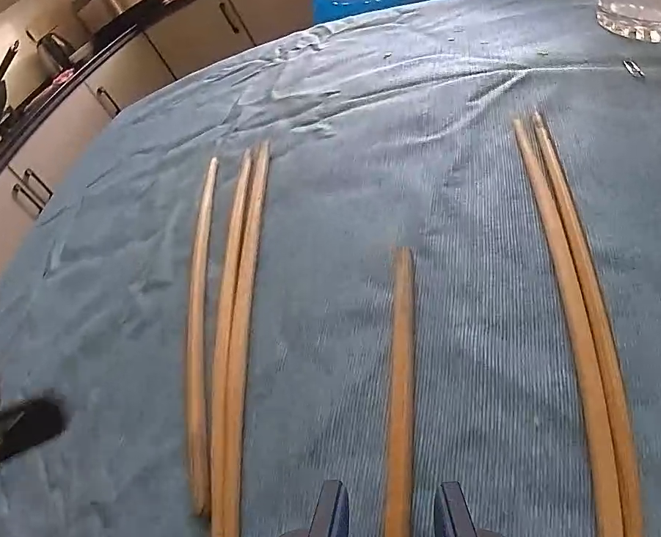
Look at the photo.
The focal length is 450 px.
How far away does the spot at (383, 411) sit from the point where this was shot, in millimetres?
143 mm
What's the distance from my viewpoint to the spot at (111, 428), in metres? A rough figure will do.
0.19 m
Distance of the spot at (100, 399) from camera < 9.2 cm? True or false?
False
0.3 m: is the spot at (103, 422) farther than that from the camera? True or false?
False
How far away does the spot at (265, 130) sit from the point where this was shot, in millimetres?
314 mm
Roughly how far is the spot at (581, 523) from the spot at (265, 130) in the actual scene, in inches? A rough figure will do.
12 in
